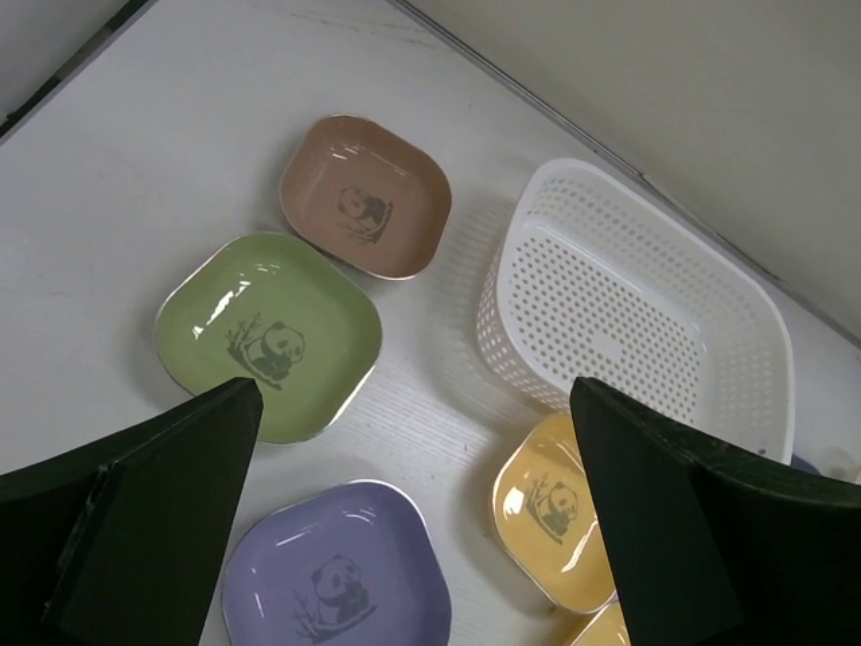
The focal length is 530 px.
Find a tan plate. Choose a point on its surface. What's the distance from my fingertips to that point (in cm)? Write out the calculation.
Where the fingertips would meet: pixel (413, 388), depth ≈ 14.9 cm
Tan plate: pixel (366, 195), depth ≈ 48.8 cm
Forward = object depth − fingertip depth = 48.8 − 14.9 = 33.9 cm
Right of the fingertips ≈ -5.7 cm
Down from the fingertips ≈ -14.1 cm
Straight-line distance = √(forward² + right² + down²) = √(33.9² + (-5.7)² + (-14.1)²) = 37.2 cm
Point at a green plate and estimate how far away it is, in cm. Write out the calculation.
Pixel: (267, 312)
Edges: (191, 276), (353, 394)
Apparent span = √((353 − 191)² + (394 − 276)²) = 200 px
Actual span ≈ 14.5 cm
Depth = focal length × actual span ÷ apparent span = 530 × 14.5 ÷ 200 = 38.4 cm
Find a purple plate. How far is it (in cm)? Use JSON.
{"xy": [337, 571], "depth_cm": 37.8}
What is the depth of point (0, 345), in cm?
33.6
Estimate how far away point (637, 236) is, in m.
0.558
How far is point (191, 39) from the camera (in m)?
0.463
